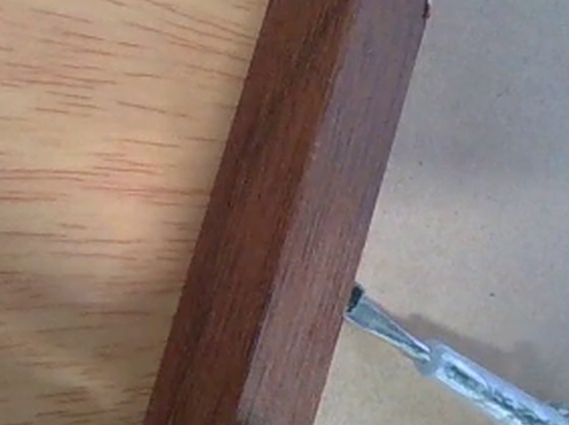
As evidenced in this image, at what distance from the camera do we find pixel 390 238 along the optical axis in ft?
0.40

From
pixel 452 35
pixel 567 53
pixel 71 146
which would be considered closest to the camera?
pixel 71 146

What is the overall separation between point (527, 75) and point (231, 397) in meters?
0.09

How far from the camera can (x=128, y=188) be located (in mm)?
95

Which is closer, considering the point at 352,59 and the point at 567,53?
the point at 352,59

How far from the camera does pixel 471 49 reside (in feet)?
0.43

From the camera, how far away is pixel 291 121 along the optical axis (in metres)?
0.10

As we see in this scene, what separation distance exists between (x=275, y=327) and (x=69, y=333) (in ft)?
0.08

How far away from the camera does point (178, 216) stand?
101mm

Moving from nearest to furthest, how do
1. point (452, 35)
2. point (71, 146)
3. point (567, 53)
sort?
point (71, 146) → point (452, 35) → point (567, 53)

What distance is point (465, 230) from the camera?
0.446ft

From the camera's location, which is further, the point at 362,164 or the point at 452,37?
the point at 452,37

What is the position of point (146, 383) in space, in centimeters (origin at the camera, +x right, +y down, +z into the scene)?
(-1.8, 2.2, 10.0)

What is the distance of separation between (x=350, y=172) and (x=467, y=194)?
0.130 ft

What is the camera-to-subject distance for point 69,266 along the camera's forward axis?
9.0cm

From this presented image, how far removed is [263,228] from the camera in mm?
95

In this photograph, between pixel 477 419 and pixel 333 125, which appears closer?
pixel 333 125

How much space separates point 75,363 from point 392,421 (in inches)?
2.20

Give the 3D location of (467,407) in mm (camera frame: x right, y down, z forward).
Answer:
(31, 34, 141)

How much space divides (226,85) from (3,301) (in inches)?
1.61

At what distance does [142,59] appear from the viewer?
9.4 cm

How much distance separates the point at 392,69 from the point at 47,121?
1.79 inches

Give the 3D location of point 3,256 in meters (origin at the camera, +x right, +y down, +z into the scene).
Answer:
(-0.031, 0.005, 0.084)
